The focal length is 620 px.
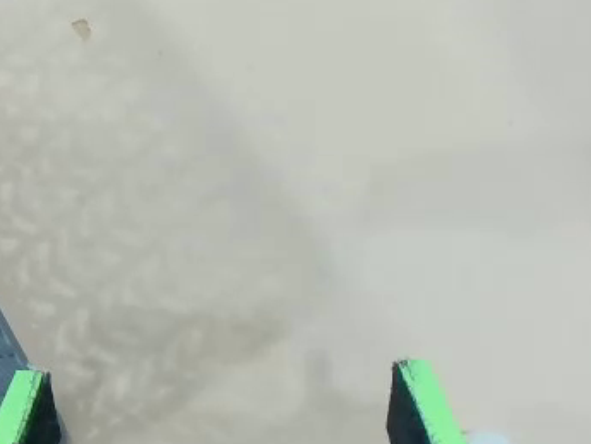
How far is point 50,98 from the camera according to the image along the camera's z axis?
27.3 cm

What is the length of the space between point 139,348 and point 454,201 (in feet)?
0.496

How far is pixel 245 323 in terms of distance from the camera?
0.854ft

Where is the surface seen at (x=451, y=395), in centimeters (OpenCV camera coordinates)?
(6.9, 7.4, 25.6)

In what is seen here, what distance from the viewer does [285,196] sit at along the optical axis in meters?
0.267

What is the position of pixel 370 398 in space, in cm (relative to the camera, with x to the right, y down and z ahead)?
(3.3, 7.5, 25.6)

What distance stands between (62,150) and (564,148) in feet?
0.764

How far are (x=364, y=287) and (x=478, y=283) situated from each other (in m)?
0.051

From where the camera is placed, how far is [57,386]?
10.11 inches

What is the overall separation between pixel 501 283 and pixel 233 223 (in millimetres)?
120

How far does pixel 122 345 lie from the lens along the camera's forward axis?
25.9 cm

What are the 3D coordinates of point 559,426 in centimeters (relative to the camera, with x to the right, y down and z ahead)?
(12.1, 9.2, 25.4)

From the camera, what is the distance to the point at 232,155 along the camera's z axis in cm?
26.9

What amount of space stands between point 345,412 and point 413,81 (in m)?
0.148

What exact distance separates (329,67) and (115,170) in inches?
4.23

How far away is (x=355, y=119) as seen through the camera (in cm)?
27.1

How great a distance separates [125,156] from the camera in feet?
0.883

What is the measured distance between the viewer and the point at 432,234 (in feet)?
0.867
